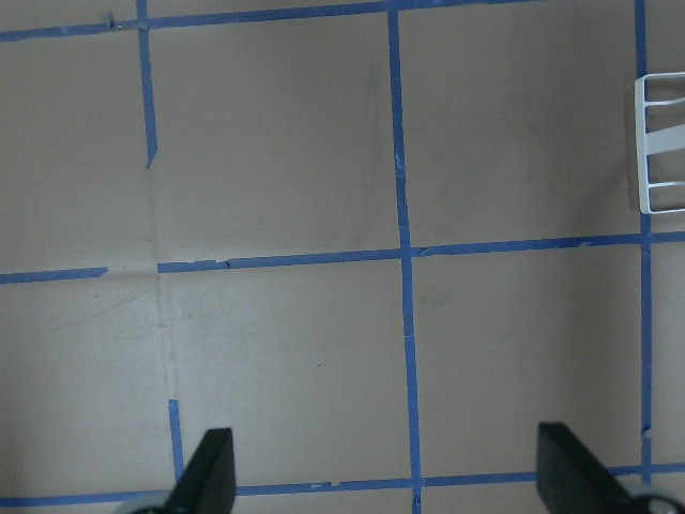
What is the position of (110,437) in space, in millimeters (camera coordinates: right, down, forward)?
(-245, 188, 522)

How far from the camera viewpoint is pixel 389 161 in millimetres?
487

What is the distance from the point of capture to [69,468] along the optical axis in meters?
0.526

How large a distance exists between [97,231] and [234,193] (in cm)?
14.5

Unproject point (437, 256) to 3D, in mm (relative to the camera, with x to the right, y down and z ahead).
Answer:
(93, -2, 496)

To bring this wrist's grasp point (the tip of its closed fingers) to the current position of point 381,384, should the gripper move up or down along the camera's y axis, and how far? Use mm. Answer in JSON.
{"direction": "down", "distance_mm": 72}

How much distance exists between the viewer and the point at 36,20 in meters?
0.476

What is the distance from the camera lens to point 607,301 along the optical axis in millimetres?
499

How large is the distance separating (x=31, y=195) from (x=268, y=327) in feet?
0.889

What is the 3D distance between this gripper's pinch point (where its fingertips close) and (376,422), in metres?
0.374

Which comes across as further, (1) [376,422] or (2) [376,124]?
(1) [376,422]

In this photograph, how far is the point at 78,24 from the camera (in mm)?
476

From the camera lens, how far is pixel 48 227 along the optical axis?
50.0 centimetres

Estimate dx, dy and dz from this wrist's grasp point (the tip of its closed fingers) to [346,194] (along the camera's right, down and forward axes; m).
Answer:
(-0.010, -0.121, 0.331)

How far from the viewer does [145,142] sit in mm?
489

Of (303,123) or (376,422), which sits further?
(376,422)

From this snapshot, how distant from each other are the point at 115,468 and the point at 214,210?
0.295 meters

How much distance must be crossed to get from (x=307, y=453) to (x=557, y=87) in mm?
444

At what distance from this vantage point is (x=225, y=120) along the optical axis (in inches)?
19.09

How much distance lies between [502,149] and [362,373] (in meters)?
0.263

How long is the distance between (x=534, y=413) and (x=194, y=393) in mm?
352

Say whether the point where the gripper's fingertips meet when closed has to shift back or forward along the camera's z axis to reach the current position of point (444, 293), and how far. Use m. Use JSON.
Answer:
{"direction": "forward", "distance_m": 0.340}

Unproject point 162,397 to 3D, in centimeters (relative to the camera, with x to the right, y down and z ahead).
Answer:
(-18.9, 14.5, 51.7)

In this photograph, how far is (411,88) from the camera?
479mm
